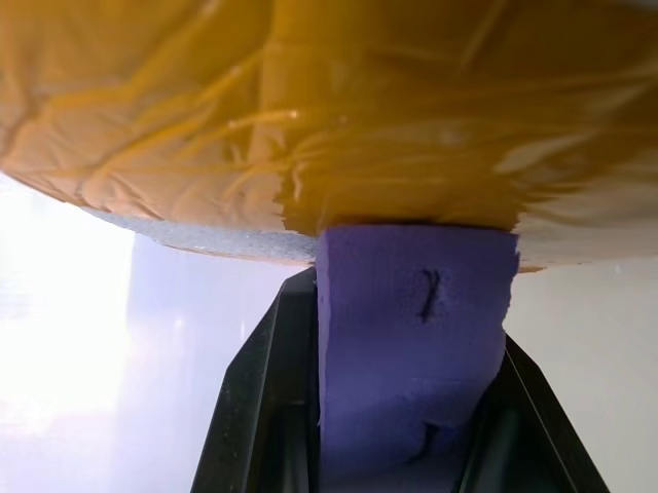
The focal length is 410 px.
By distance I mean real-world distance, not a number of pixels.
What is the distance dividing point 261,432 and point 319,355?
0.55 inches

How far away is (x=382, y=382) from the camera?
0.062m

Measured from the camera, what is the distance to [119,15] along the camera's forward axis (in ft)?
0.125

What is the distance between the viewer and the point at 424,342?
62 mm

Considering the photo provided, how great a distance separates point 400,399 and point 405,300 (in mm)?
16

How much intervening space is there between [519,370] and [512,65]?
5.3 cm

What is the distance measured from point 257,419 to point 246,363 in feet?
0.036

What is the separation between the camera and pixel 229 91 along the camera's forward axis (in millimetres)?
45

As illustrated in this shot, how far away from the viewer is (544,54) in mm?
38

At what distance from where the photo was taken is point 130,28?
1.52 inches

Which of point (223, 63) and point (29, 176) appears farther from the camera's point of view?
point (29, 176)

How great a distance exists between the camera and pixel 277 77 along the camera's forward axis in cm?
4.3

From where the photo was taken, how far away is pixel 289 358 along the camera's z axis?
0.221 ft

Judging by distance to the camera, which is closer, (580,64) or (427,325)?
(580,64)

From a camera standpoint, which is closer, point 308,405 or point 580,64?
point 580,64

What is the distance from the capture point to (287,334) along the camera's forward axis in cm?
7.1

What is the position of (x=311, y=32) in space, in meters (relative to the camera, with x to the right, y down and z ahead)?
(-0.002, -0.021, 0.038)

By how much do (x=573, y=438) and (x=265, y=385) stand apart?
0.160 ft

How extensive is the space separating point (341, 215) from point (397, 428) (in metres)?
0.035

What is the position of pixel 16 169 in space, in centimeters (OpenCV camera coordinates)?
(-5.1, -1.3, 6.5)

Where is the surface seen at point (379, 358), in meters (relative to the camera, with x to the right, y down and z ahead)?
(0.008, 0.017, 0.061)
